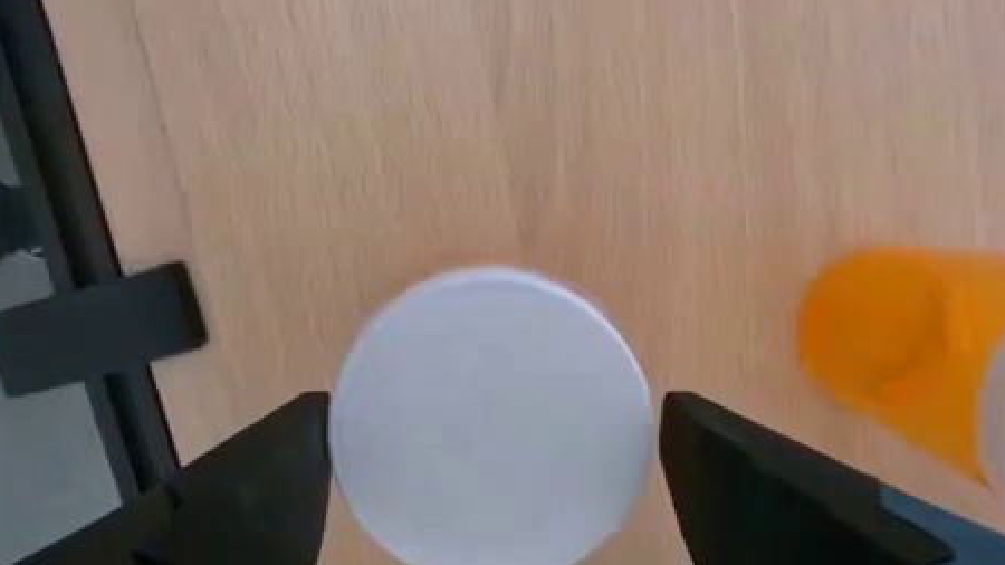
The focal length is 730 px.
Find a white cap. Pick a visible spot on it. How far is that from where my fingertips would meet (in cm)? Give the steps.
Where the fingertips would meet: at (506, 420), depth ≈ 10.9 cm
White cap: at (490, 416), depth ≈ 9.5 cm
Forward = object depth − fingertip depth = 9.5 − 10.9 = -1.4 cm
Right of the fingertips ≈ -0.3 cm
Down from the fingertips ≈ -0.3 cm
Straight-line distance = √(forward² + right² + down²) = √((-1.4)² + (-0.3)² + (-0.3)²) = 1.5 cm
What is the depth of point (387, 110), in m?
0.157
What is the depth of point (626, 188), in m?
0.161
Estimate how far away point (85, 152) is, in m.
0.187
